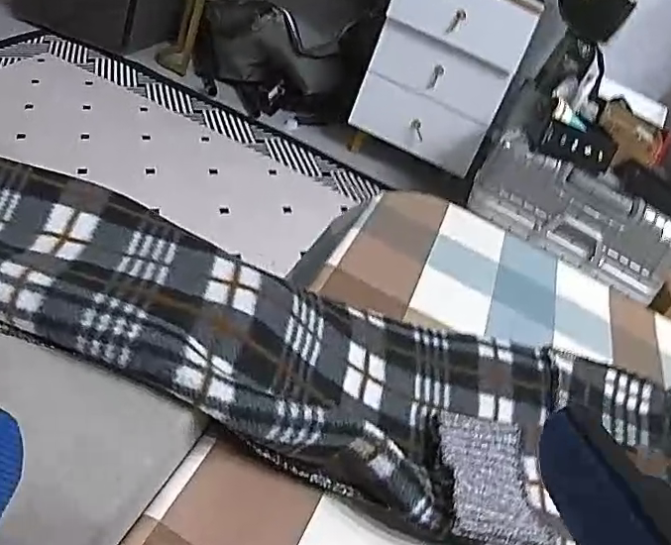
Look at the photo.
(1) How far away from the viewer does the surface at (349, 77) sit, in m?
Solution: approximately 1.526 metres
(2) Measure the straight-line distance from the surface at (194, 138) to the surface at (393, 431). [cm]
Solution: approximately 118.1 centimetres
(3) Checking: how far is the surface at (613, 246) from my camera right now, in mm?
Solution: approximately 1153 millimetres
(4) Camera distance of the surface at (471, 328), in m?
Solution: approximately 0.440 metres
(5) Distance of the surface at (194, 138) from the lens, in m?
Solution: approximately 1.374 metres
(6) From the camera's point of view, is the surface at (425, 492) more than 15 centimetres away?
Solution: yes
